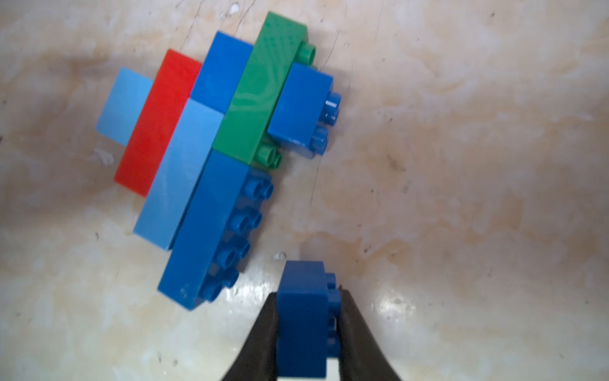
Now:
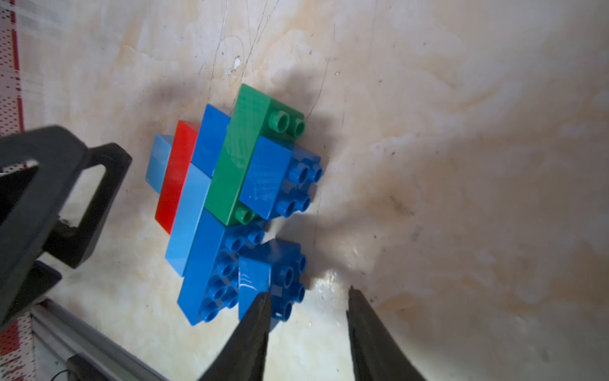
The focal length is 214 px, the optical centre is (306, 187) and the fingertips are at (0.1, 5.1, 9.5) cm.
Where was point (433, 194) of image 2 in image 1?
[420, 154]
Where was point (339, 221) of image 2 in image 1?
[339, 178]
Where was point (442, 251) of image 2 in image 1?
[425, 200]
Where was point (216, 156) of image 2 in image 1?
[232, 88]
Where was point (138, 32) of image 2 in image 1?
out of view
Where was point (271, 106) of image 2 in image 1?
[303, 39]
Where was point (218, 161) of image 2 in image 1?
[235, 93]
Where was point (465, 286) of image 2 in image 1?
[440, 227]
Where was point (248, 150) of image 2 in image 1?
[279, 78]
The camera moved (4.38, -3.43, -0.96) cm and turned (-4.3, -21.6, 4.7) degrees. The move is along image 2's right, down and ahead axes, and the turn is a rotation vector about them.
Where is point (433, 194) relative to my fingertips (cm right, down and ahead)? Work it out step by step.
Same point in image 1: (420, 154)
Lens distortion: small
Without the rotation = (420, 154) rotated by (4.3, 21.6, -4.7) degrees = (556, 105)
Shift in x = 556 - 433 = 123 px
Pixels from centre = 556 - 306 = 250 px
Depth = (focal length * move right - pixels from centre * move ahead) / shift = (214 * 4.38 - 250 * (-0.96)) / 123 = (937.32 - (-240)) / 123 = 1177.32 / 123 = 9.6 cm
Right of the camera = (x - centre x) * depth / focal length = (433 - 306) * 9.6 / 214 = 5.7 cm
Down from the camera = (y - centre y) * depth / focal length = (194 - 187) * 9.6 / 214 = 0.3 cm
Offset = (right, down, depth) - fingertips = (5.7, 0.3, 9.6) - (0.1, 5.1, 9.5) = (5.6, -4.8, 0.1) cm
Would closing now pinch that exact spot? no
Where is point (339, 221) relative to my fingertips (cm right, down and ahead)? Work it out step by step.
Same point in image 1: (339, 178)
Lens distortion: small
Without the rotation = (339, 178) rotated by (4.3, 21.6, -4.7) degrees = (430, 152)
Shift in x = 430 - 339 = 91 px
Pixels from centre = 430 - 306 = 124 px
Depth = (focal length * move right - pixels from centre * move ahead) / shift = (214 * 4.38 - 124 * (-0.96)) / 91 = (937.32 - (-119.04)) / 91 = 1056.36 / 91 = 11.6 cm
Right of the camera = (x - centre x) * depth / focal length = (339 - 306) * 11.6 / 214 = 1.8 cm
Down from the camera = (y - centre y) * depth / focal length = (221 - 187) * 11.6 / 214 = 1.8 cm
Offset = (right, down, depth) - fingertips = (1.8, 1.8, 11.6) - (0.1, 5.1, 9.5) = (1.7, -3.3, 2.1) cm
Would closing now pinch that exact spot? no
